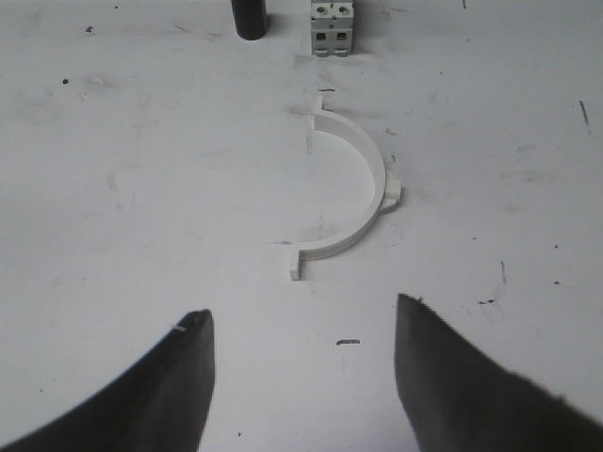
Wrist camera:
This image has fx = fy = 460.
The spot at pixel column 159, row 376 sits 8.2 centimetres from the camera.
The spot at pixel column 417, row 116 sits 38.9 centimetres from the camera.
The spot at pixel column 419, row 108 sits 39.2 centimetres from the camera.
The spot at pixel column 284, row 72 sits 41.6 centimetres from the camera.
